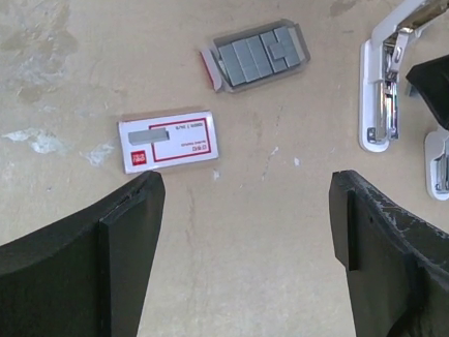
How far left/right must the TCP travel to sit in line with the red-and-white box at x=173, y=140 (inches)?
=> 2.6 inches left to line up with the red-and-white box at x=173, y=140.
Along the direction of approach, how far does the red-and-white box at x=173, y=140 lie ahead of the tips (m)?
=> About 0.119 meters.
